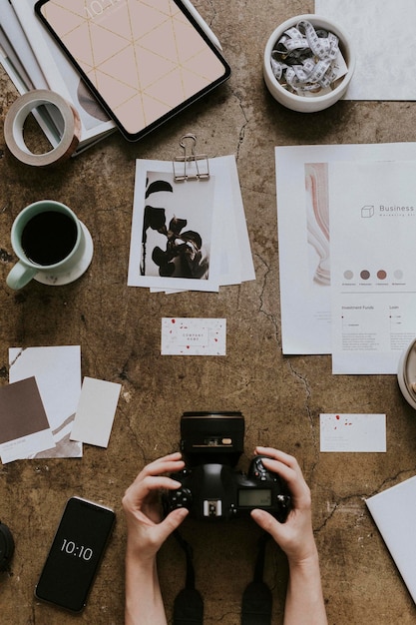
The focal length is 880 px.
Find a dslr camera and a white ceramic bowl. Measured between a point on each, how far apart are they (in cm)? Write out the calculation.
Dslr camera: at (221, 473), depth ≈ 104.9 cm
White ceramic bowl: at (314, 99), depth ≈ 110.5 cm
Difference in the image plane ≈ 47.7 cm
Depth difference = 110.5 - 104.9 = 5.6 cm
Total distance = √(difference in the image plane² + depth difference²) = √(47.7² + 5.6²) = 48.0 cm
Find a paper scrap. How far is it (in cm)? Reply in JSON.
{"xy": [53, 389], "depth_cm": 113.5}
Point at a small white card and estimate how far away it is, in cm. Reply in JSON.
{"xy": [96, 411], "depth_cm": 113.4}
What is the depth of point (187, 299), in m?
1.143
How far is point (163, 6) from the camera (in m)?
1.145
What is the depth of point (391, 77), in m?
1.144
